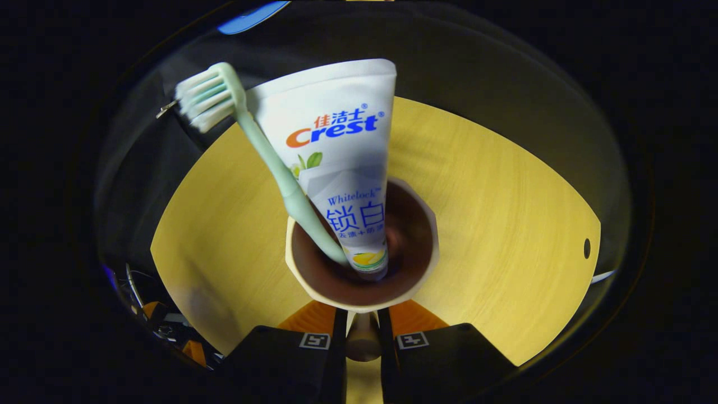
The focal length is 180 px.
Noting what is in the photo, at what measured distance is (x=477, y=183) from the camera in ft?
0.63

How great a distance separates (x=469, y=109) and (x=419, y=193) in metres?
0.22

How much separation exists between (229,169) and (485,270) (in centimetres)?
43.4

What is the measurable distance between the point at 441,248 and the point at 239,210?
0.901ft

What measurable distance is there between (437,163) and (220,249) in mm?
339

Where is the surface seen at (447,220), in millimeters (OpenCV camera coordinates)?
(97, 17, 181)

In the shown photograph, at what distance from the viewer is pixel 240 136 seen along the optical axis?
314mm

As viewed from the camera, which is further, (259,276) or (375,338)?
(259,276)

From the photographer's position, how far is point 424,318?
0.07 m

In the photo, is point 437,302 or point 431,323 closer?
point 431,323

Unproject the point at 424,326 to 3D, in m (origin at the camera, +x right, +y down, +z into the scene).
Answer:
(0.033, 0.069, 0.068)

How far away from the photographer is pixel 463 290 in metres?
0.15

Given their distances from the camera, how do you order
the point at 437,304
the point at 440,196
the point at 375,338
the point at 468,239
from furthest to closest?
the point at 440,196, the point at 468,239, the point at 437,304, the point at 375,338

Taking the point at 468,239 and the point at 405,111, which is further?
the point at 405,111

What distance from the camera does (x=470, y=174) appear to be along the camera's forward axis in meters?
0.20

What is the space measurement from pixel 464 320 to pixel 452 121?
0.32m

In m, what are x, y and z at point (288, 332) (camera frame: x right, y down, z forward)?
(-0.034, 0.068, 0.061)

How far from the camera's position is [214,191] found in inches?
10.00

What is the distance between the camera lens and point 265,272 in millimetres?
183

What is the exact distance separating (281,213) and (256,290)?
0.391ft

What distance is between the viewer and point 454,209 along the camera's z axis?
0.18 meters

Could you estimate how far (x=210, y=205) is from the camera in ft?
0.79

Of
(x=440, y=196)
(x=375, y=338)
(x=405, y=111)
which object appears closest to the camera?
(x=375, y=338)
